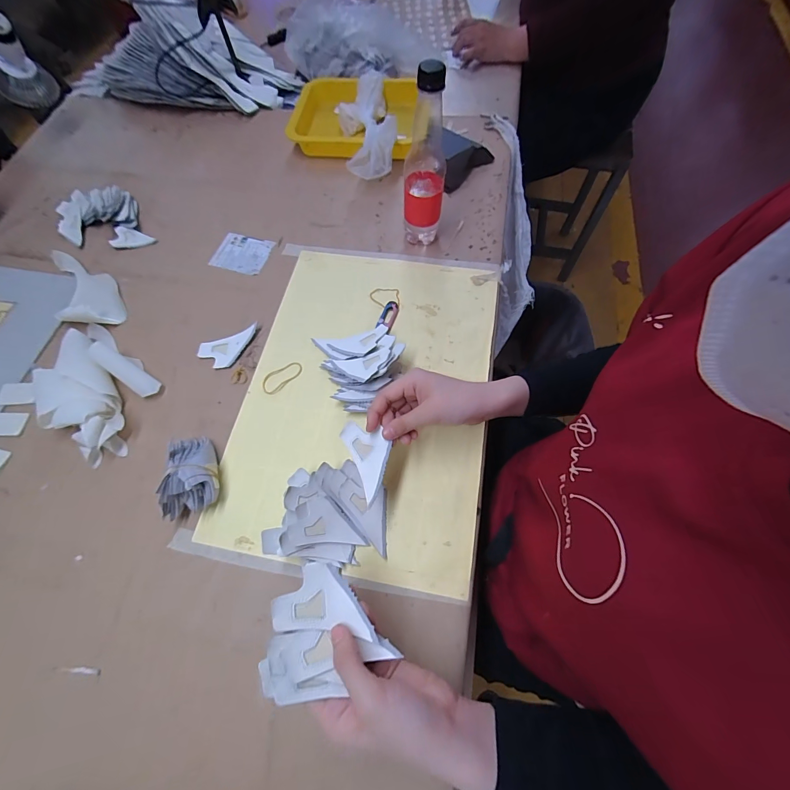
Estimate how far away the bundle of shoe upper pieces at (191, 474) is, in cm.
41.0
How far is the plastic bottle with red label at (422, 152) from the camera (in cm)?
48.0
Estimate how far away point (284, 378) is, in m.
0.482
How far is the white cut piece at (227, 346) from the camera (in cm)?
50.5
